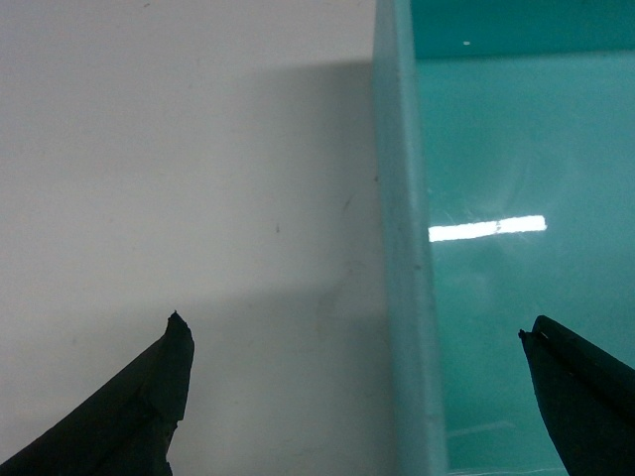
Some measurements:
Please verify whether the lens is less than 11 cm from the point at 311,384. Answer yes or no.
no
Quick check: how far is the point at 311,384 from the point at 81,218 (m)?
It's about 0.124 m.
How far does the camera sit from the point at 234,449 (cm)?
16.4 cm, roughly.
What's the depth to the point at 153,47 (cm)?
Roughly 19.3 cm from the viewpoint.
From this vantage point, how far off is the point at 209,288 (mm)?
Roughly 176 mm from the viewpoint.
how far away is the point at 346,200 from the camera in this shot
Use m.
Estimated at 0.186 m.
